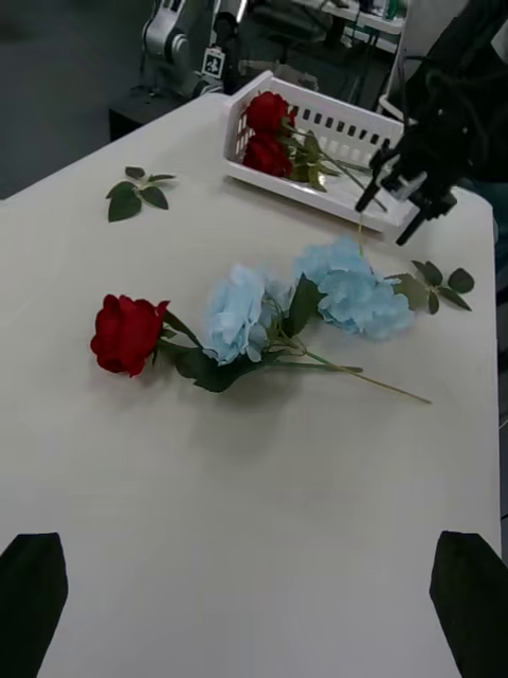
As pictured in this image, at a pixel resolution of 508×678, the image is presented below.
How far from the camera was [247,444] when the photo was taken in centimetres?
41.6

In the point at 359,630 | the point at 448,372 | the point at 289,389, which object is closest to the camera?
the point at 359,630

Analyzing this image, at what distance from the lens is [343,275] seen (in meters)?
0.517

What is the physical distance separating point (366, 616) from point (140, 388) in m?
0.291

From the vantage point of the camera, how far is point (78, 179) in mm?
657

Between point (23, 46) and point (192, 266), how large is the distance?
351.8 centimetres

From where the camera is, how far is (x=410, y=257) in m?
0.710

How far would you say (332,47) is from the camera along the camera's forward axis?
10.935 feet

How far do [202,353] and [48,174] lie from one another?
80.39 inches

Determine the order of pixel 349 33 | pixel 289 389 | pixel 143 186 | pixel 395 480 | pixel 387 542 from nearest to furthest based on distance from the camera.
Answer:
pixel 387 542 → pixel 395 480 → pixel 289 389 → pixel 143 186 → pixel 349 33

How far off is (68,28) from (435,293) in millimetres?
4143

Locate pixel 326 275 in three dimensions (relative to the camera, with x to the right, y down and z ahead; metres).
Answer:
(0.094, -0.080, 0.524)

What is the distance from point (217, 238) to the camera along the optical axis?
62.9 cm

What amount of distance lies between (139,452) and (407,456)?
0.281 m

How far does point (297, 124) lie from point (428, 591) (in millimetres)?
851

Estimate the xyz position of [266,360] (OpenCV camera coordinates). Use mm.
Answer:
(14, 22, 413)

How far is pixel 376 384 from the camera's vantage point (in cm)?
50.6

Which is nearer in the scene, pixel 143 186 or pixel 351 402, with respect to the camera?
pixel 351 402

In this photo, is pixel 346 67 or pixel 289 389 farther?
pixel 346 67

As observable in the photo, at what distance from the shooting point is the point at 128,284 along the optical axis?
1.732 ft

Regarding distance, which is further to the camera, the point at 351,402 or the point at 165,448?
the point at 351,402

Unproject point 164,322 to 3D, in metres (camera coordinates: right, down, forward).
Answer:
(-0.098, -0.018, 0.466)

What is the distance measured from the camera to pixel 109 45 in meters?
3.347
